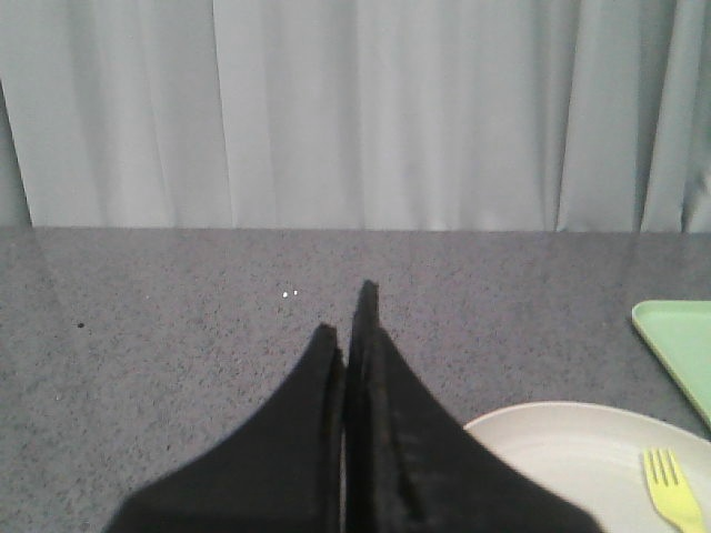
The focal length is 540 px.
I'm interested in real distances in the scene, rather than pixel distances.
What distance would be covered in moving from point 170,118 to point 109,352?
32.5 cm

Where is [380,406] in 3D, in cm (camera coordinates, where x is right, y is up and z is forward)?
(0.4, -2.6, 8.5)

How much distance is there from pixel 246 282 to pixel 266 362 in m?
0.153

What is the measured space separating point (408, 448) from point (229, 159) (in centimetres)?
68.1

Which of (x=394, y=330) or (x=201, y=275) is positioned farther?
(x=201, y=275)

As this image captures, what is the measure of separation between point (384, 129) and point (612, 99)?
0.274 meters

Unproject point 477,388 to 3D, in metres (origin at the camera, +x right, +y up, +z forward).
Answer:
(0.099, -0.120, 0.450)

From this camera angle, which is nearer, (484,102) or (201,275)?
(201,275)

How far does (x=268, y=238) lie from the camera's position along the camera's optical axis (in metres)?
0.726

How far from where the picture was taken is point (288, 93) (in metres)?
0.678

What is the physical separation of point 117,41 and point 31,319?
0.339 m

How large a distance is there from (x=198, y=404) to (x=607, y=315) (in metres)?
0.394

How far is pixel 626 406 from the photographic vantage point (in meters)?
0.429

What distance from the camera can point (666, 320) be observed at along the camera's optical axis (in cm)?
53.0

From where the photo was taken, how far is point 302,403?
85 mm

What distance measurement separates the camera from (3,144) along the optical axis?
72.5 cm

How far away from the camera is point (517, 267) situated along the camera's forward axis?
64.5 cm

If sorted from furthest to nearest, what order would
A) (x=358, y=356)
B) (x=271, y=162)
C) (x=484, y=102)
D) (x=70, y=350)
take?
1. (x=271, y=162)
2. (x=484, y=102)
3. (x=70, y=350)
4. (x=358, y=356)

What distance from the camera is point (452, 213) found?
2.431 feet

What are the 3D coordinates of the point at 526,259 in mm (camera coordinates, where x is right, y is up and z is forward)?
(206, -21, 663)

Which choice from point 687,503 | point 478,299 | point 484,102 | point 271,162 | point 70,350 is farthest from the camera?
point 271,162

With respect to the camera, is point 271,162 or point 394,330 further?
point 271,162

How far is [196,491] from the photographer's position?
0.060m
